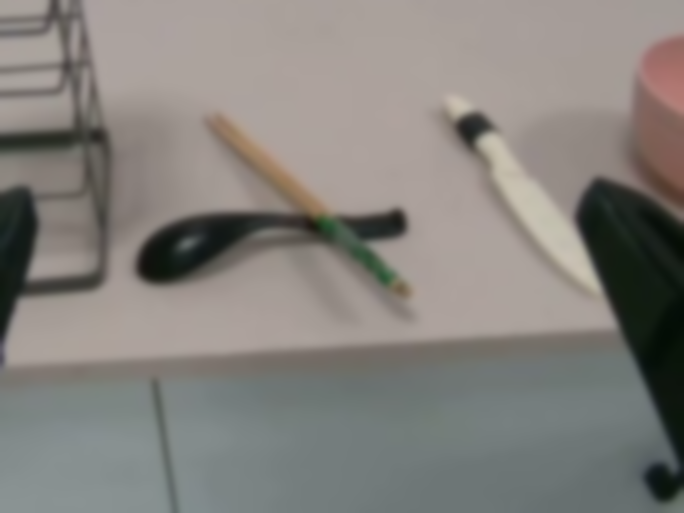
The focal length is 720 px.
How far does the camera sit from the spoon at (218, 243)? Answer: Around 0.406 m.
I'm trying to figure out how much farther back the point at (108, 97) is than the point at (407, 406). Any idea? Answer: Around 0.116 m.
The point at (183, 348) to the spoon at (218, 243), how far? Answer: Around 0.067 m.
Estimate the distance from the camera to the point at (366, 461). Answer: Around 0.475 m.
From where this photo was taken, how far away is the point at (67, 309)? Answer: Around 0.383 m.
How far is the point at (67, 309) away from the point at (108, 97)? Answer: Around 0.232 m.
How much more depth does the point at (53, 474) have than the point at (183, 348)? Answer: Around 0.071 m.
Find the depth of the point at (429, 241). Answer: Around 0.447 m.
